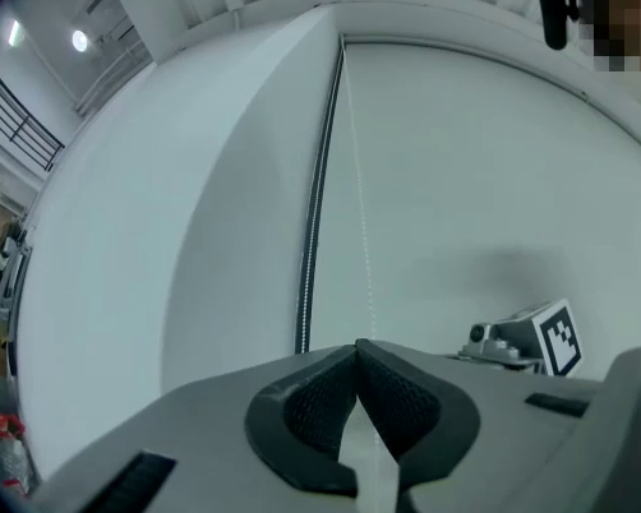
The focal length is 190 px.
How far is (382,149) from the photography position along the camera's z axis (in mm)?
365

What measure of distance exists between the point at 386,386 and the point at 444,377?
0.091 ft

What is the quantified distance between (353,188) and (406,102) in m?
0.351

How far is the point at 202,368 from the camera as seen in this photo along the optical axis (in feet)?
0.430

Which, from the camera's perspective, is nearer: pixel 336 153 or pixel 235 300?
pixel 235 300

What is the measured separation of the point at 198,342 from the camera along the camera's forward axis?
13.1cm

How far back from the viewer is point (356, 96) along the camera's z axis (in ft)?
1.483

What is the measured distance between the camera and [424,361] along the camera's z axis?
7.1 cm

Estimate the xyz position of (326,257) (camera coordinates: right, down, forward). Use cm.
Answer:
(0.9, 0.1, 31.6)

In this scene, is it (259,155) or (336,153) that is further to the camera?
(336,153)

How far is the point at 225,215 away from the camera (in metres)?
0.163

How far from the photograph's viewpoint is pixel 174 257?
0.116 meters

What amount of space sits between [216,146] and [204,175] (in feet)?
0.109

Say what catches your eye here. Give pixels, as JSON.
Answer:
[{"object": "thin white bead chain", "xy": [361, 208]}]

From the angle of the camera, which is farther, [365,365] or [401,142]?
[401,142]

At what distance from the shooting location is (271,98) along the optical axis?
208mm

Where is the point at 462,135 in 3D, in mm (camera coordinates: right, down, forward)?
(336, -296, 338)

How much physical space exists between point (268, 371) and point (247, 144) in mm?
201
